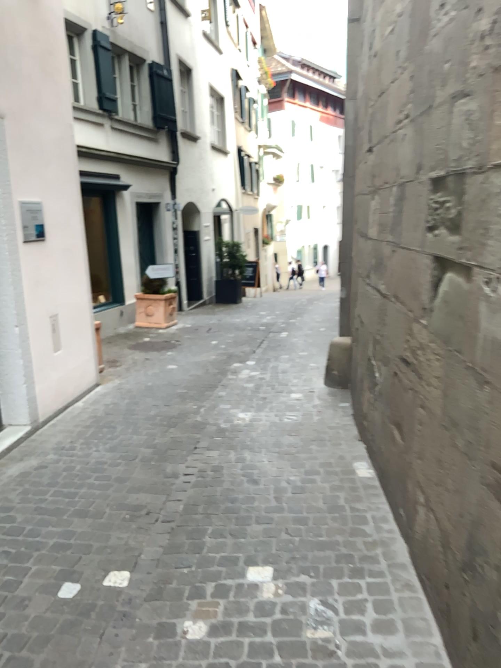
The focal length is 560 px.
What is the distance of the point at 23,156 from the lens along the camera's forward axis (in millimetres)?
4066

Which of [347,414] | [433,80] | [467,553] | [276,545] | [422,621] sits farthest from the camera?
[347,414]

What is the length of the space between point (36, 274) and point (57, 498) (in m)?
1.82

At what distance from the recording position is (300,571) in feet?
8.11

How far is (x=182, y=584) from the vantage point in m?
2.44

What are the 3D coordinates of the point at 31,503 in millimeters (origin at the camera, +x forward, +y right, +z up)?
(3184, -1238, -1004)

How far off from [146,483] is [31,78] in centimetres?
305

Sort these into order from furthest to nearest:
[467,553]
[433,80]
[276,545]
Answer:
[276,545], [433,80], [467,553]

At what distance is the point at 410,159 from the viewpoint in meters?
2.50

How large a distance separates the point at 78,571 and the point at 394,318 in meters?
1.97

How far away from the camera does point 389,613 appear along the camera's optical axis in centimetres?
215

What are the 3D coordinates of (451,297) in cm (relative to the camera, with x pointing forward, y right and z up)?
(187, 67, 10)

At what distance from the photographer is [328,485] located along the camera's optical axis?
3285mm

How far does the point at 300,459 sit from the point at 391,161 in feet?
6.32

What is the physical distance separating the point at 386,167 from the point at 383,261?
51 cm

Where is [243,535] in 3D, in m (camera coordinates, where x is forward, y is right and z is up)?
(2.82, -0.03, -1.05)

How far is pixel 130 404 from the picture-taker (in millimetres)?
4988

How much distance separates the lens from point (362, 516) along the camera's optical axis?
2.91 meters

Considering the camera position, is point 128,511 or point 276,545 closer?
point 276,545

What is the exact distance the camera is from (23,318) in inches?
161

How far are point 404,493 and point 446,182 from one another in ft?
4.67

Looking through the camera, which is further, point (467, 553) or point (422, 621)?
point (422, 621)

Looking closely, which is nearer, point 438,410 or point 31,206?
point 438,410
